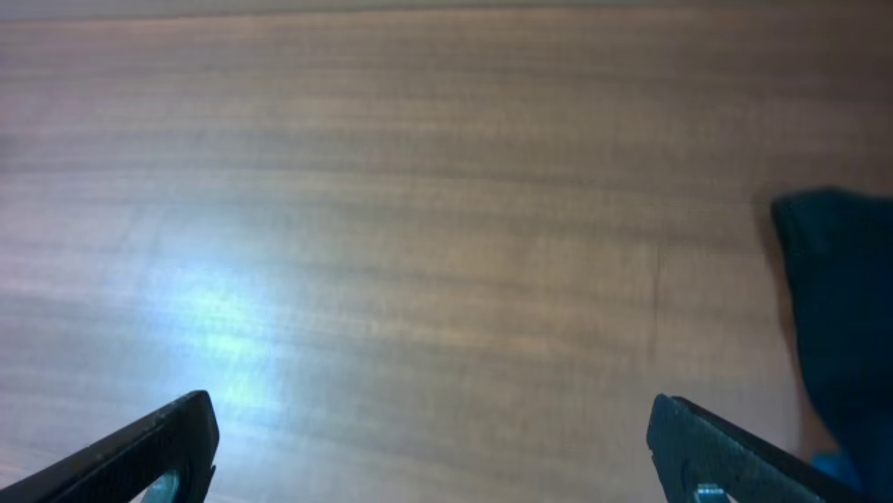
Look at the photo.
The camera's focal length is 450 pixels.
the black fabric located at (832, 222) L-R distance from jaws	right by 0.28 m
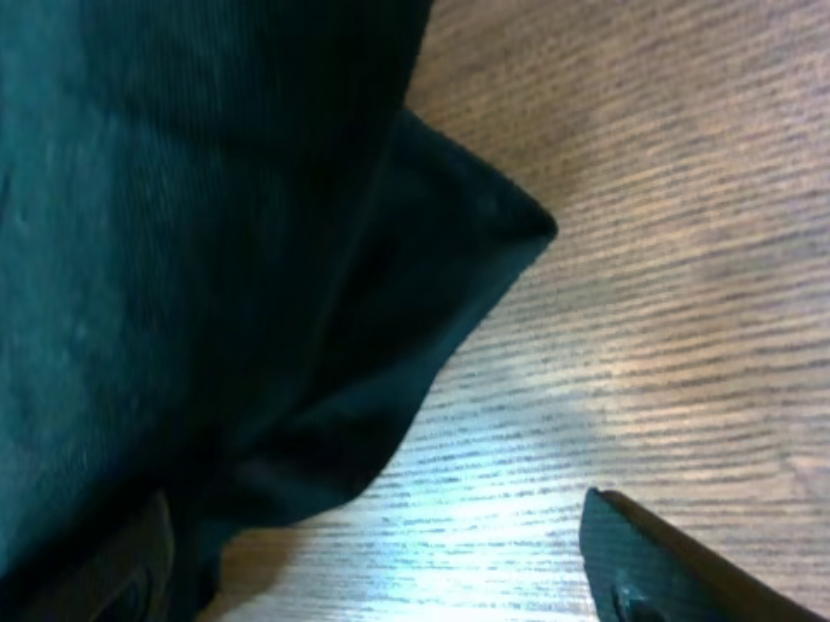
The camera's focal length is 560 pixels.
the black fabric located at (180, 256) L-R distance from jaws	left by 0.03 m
